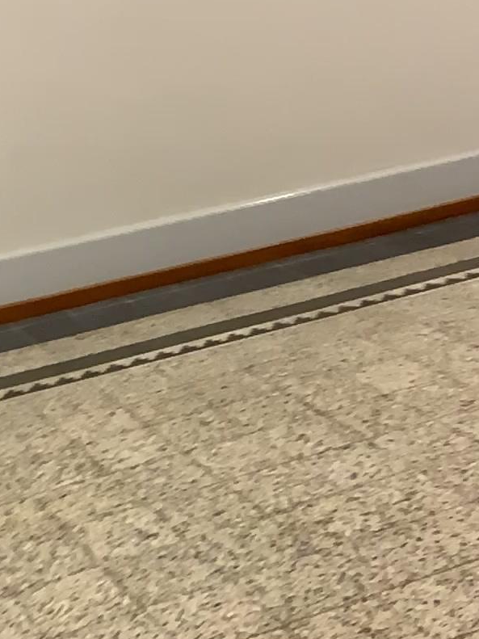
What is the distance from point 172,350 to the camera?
3.85 meters

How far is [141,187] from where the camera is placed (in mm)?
4452

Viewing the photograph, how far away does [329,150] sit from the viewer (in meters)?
4.80

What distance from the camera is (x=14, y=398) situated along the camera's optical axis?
11.7 ft

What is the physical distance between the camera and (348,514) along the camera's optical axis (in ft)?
9.29

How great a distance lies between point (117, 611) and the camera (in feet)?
8.18

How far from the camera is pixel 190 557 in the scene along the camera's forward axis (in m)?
2.68

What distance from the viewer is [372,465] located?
10.0ft

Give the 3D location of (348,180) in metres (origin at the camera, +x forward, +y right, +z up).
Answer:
(4.85, 0.40, 0.51)

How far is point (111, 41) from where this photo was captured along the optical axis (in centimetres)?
425
